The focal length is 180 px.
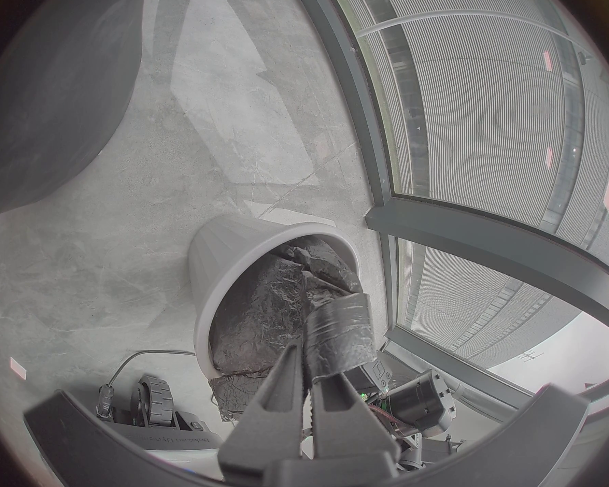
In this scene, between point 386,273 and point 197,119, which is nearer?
point 197,119

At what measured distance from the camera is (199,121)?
0.797 feet

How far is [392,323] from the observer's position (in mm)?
1434

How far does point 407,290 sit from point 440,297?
0.741 feet

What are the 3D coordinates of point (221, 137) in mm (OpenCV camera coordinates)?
(-151, -196, 277)

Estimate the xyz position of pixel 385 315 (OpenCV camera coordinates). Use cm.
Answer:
(67.8, 60.1, 133.3)

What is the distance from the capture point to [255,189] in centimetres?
35.6

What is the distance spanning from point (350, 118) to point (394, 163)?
0.761 feet

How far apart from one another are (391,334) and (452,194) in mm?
1593

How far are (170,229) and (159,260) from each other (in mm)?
62

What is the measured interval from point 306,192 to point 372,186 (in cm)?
31.5

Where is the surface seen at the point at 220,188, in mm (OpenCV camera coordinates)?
(-160, -106, 309)

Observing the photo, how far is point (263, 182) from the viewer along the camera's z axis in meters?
0.364

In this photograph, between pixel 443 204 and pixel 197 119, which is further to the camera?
pixel 443 204

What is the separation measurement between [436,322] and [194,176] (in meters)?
1.583

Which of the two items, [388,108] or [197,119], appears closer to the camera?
[197,119]

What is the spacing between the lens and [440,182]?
0.482 metres

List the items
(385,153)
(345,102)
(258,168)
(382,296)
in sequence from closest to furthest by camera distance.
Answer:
1. (258,168)
2. (345,102)
3. (385,153)
4. (382,296)

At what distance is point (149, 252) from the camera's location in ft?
0.828

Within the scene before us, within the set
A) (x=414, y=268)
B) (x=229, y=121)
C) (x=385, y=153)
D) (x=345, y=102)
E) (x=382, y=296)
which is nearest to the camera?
(x=229, y=121)

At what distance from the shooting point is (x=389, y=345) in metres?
1.663

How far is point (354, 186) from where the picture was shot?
565mm

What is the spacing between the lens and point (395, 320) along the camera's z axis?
1.468 metres
